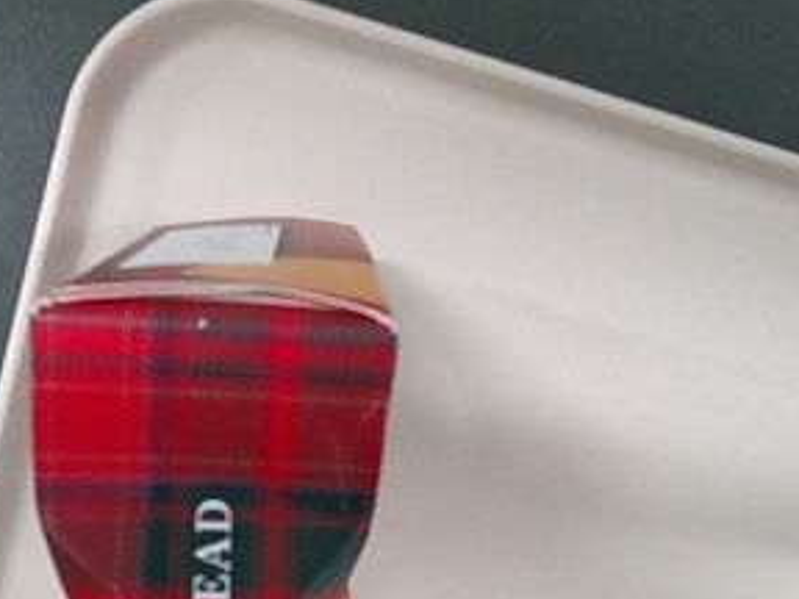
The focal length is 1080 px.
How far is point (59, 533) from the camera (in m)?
0.125
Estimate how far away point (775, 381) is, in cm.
25.5
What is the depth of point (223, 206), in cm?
23.7
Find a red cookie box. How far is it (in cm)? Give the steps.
Position in the image: (206, 483)
Opposite edges: (48, 543), (364, 543)
Span in the image = 364 - 48 = 316 px
Real span ≈ 3.7 cm
Distance from the camera = focal length · real span / span in the image = 1080 · 3.7 / 316 = 12.6 cm
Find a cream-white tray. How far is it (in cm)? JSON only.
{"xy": [714, 567], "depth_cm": 25.9}
